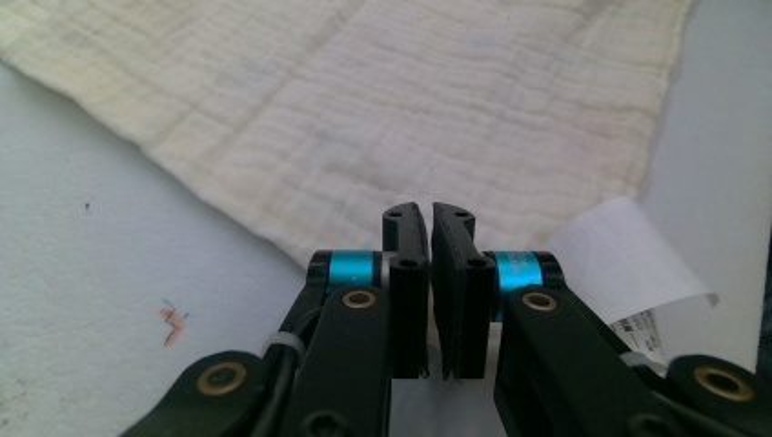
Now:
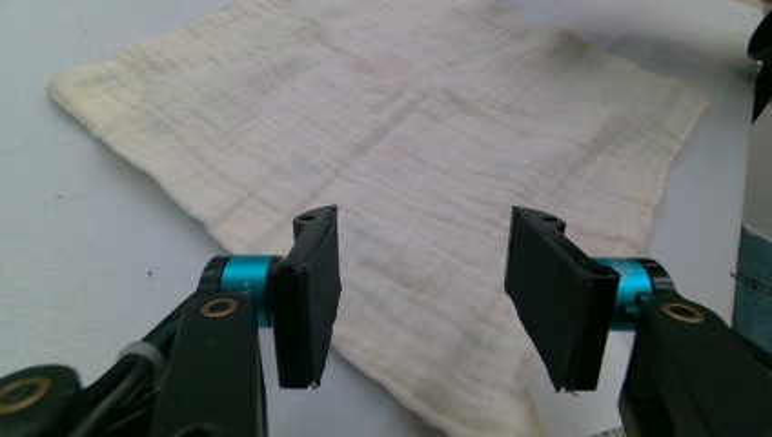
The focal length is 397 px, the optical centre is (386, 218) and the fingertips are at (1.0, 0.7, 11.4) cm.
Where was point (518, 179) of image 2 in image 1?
[502, 57]
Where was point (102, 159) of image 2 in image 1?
[17, 85]
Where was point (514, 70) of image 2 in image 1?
out of view
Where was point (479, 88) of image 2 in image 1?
out of view
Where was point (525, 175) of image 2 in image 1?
[510, 52]
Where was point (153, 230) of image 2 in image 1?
[84, 158]
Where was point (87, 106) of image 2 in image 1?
out of view
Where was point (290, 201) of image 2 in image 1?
[239, 109]
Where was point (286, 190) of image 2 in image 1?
[234, 98]
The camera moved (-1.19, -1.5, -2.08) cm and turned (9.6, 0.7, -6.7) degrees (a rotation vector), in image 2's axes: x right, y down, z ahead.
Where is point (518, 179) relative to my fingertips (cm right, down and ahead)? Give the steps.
Match in image 1: (502, 57)
Lens distortion: small
Corrected for the turn = (502, 57) rotated by (-9.6, -0.7, 6.7) degrees = (505, 144)
Shift in y = 144 - 179 = -35 px
Pixels from centre = 144 - 218 = -74 px
Depth = (focal length * move down - pixels from centre * move ahead) / shift = (397 * (-1.5) - (-74) * (-2.08)) / (-35) = (-595.5 - 153.92) / (-35) = -749.42 / (-35) = 21.4 cm
Right of the camera = (x - centre x) * depth / focal length = (518 - 386) * 21.4 / 397 = 7.1 cm
Down from the camera = (y - centre y) * depth / focal length = (179 - 218) * 21.4 / 397 = -2.1 cm
From the fingertips = (right, down, depth) - fingertips = (7.1, -2.1, 21.4) - (1.0, 0.7, 11.4) = (6.1, -2.8, 10.0) cm
If I closed now, would that point be between the fingertips? no
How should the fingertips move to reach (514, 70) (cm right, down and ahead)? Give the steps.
Match in image 1: out of view, so can't triangulate
Depth ~ 27.2 cm
Right of the camera ~ 8.8 cm
Down from the camera ~ -10.3 cm
From the fingertips = (right, down, depth) - fingertips = (8.8, -10.3, 27.2) - (1.0, 0.7, 11.4) = (7.8, -11.0, 15.8) cm
If I closed now, would that point be between the fingertips? no
